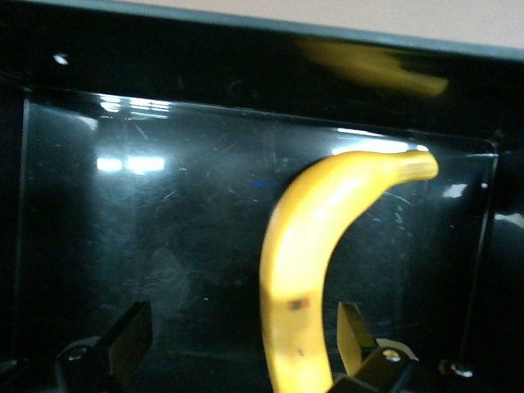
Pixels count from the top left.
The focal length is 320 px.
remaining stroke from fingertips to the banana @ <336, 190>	0.9 cm
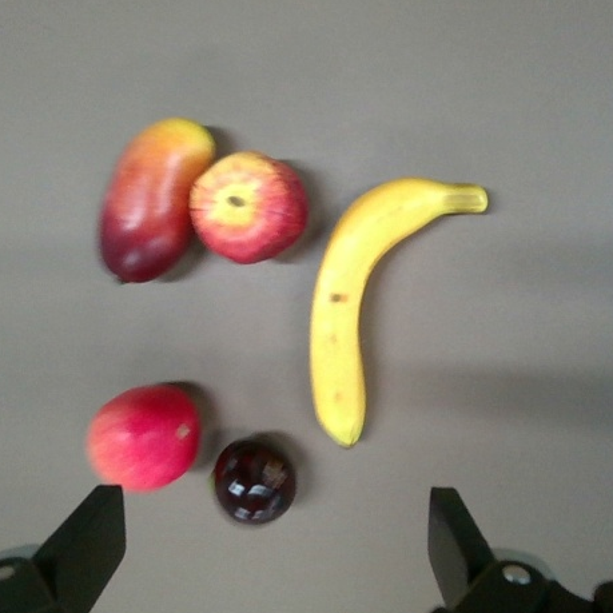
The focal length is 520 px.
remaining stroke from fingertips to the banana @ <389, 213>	16.3 cm
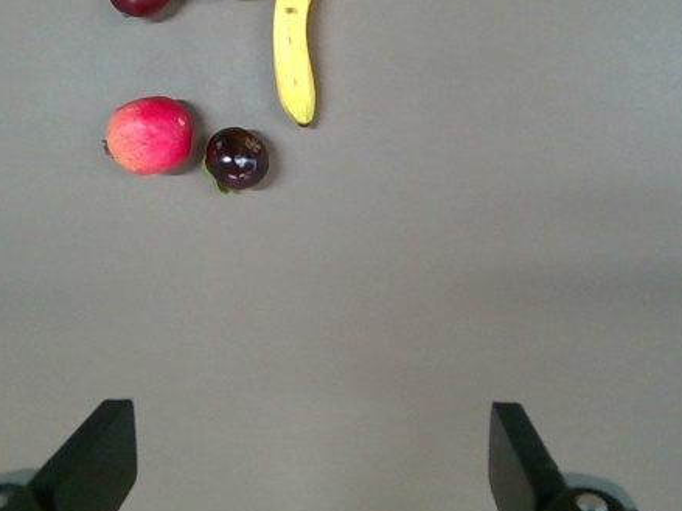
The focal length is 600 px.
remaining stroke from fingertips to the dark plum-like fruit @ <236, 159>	40.6 cm
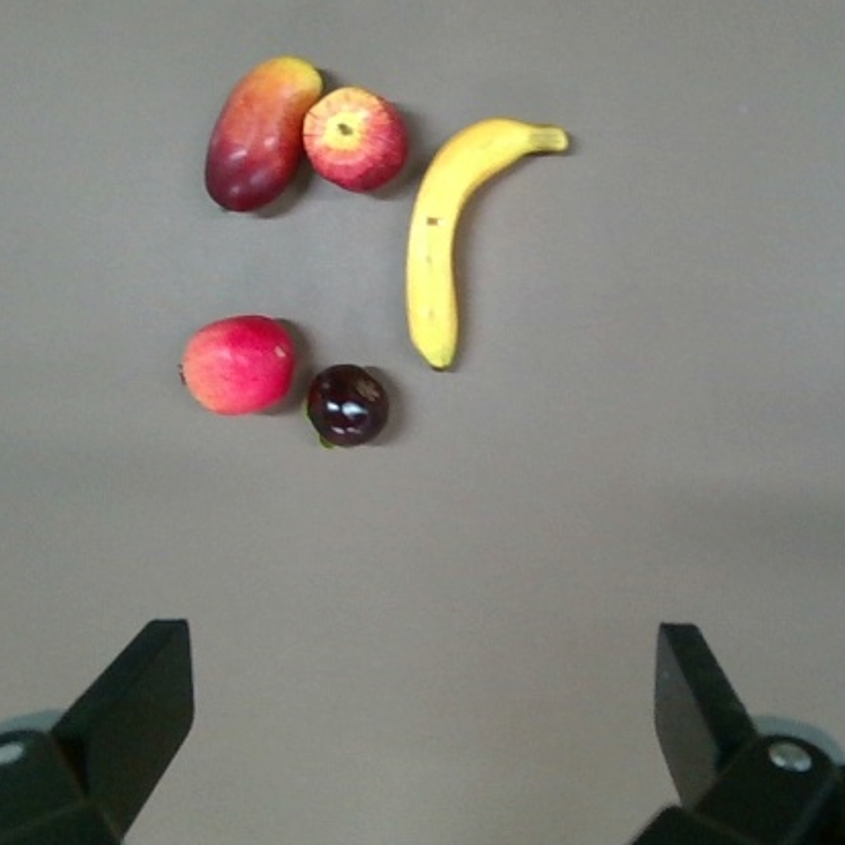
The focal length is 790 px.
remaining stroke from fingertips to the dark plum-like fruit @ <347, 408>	39.8 cm
